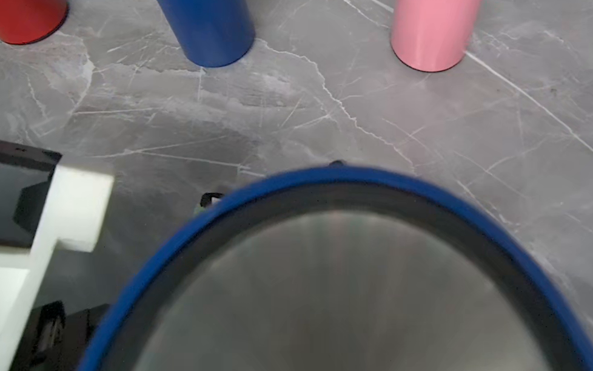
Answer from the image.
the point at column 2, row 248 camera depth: 15 centimetres
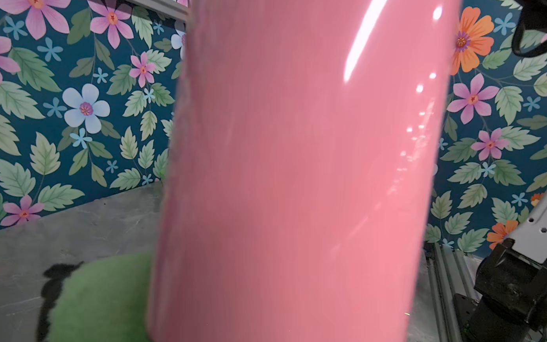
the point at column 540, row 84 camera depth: 50 centimetres
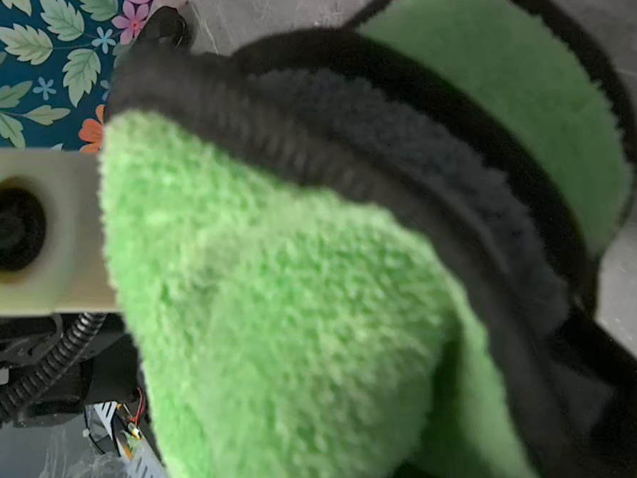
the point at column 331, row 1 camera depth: 41 centimetres
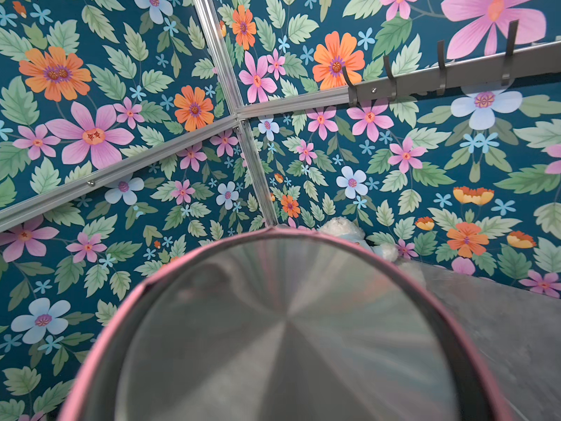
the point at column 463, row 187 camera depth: 47 centimetres
